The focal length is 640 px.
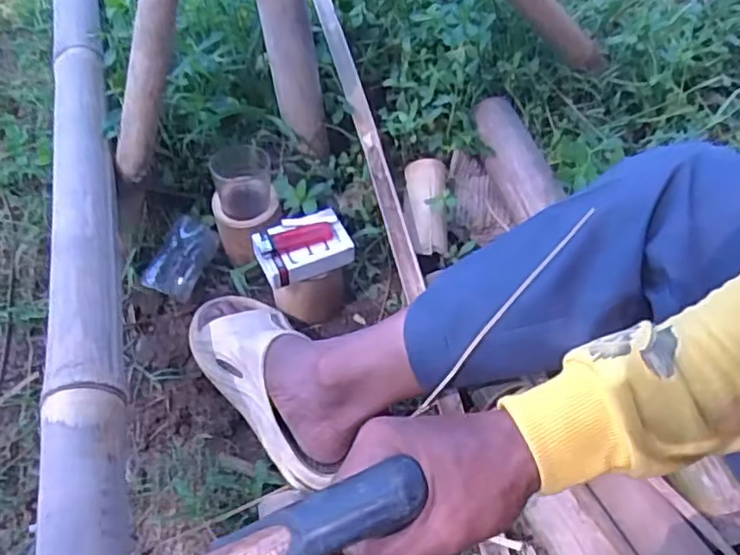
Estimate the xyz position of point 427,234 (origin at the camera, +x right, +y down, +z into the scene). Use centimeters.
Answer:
(7.0, -5.2, 77.4)

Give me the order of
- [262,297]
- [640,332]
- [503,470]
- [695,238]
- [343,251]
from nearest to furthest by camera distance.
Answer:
[503,470]
[640,332]
[695,238]
[343,251]
[262,297]

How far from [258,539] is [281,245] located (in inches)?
15.88

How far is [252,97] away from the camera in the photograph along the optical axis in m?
0.848

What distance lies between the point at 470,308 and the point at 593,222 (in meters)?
0.122

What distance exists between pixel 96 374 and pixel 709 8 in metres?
0.965

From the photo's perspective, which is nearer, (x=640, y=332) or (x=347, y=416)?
(x=640, y=332)

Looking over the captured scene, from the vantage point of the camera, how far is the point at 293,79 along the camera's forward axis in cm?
77.6

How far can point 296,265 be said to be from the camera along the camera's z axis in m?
0.681

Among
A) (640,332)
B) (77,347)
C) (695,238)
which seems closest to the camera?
(640,332)

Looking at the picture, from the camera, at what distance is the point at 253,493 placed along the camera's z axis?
63.8 cm

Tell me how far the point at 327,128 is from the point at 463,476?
23.57 inches

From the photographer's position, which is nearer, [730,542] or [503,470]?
[503,470]

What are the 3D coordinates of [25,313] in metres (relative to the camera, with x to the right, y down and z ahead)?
(-0.408, 0.042, 0.765)

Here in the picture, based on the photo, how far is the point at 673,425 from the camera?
1.075ft

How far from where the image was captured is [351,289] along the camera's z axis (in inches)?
31.43

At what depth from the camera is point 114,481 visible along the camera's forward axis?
1.527ft

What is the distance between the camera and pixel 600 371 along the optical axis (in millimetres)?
329

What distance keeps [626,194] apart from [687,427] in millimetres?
222

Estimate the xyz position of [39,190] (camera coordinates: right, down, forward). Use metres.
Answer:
(-0.414, -0.108, 0.807)

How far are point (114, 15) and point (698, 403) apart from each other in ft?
2.591

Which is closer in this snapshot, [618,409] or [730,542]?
[618,409]

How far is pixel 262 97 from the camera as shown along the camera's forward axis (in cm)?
85.1
